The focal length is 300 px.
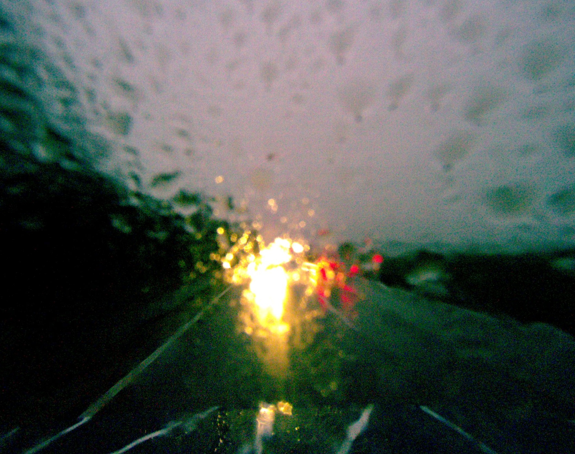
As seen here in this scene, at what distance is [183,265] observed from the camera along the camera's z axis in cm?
2652

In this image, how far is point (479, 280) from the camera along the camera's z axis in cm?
2579

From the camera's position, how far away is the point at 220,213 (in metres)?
33.9

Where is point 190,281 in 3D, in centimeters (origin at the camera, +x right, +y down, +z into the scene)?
(-626, 343, 1864)

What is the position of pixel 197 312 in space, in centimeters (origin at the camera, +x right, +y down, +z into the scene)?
(-262, 247, 841)

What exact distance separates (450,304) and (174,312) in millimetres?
9212

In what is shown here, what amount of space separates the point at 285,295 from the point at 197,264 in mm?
21225

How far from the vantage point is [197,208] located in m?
28.9

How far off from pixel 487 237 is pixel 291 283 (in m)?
13.0

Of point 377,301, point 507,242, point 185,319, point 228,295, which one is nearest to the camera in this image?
point 507,242

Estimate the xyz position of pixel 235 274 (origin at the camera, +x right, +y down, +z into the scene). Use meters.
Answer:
(-4.17, 3.71, 23.15)

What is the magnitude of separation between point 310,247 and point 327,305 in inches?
267

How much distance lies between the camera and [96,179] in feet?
36.1

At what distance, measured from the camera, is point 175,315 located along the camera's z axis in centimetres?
872

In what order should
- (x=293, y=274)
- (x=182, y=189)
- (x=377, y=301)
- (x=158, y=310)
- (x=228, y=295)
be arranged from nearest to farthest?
(x=158, y=310) < (x=377, y=301) < (x=228, y=295) < (x=293, y=274) < (x=182, y=189)

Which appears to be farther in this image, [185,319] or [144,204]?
[144,204]

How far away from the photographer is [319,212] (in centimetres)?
256

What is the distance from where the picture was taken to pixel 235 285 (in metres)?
14.4

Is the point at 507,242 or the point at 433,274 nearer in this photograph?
the point at 507,242

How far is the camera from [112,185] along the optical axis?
11.4 meters

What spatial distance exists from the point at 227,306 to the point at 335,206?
7195 millimetres

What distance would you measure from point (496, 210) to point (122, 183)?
48.2ft

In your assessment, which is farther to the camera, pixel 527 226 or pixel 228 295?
pixel 228 295
